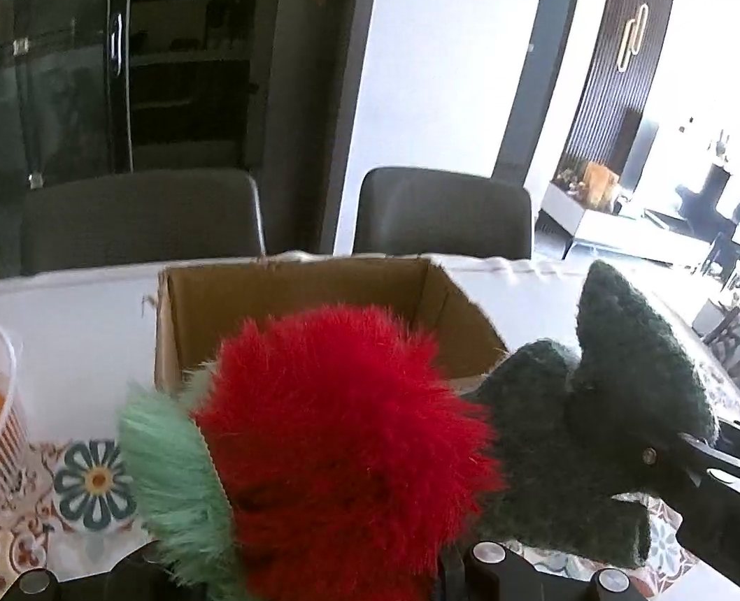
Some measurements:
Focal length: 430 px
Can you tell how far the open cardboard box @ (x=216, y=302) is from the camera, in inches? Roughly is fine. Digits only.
13
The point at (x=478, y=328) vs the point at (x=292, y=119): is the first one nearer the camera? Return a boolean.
True
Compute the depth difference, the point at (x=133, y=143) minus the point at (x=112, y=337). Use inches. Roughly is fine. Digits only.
90
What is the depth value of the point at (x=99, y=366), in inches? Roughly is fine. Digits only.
16
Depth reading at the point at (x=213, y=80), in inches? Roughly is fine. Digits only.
105
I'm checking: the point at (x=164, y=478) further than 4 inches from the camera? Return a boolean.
False
